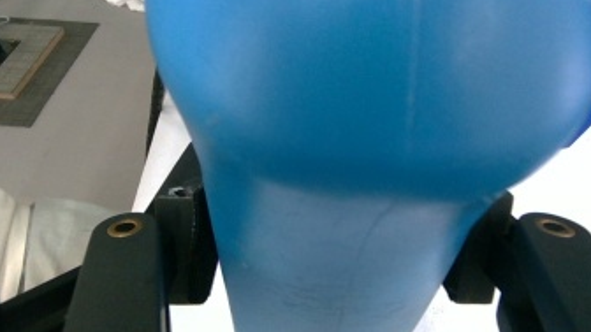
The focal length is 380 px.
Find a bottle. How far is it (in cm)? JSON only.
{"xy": [379, 55], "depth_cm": 3.7}
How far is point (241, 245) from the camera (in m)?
0.063
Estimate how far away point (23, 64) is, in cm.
134.1
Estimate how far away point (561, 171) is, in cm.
33.9
